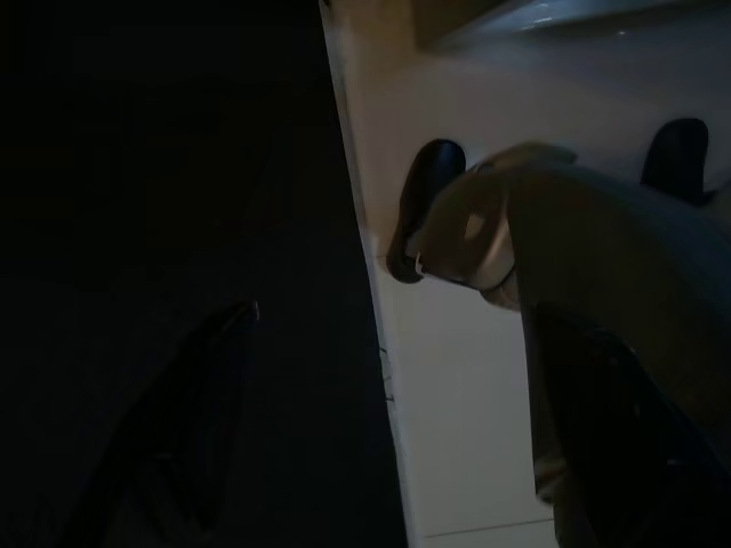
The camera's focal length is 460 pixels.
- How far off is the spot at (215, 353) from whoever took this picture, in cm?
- 8.3cm
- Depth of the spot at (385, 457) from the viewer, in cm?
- 70.3cm
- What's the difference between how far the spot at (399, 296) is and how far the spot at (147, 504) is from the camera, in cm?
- 55.1cm
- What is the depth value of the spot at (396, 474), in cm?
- 71.3cm
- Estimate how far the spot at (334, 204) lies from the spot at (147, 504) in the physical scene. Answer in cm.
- 53.2cm
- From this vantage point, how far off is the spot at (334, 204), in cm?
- 58.1cm
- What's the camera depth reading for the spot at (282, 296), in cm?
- 61.6cm
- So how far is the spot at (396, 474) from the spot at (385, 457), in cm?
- 3.8cm
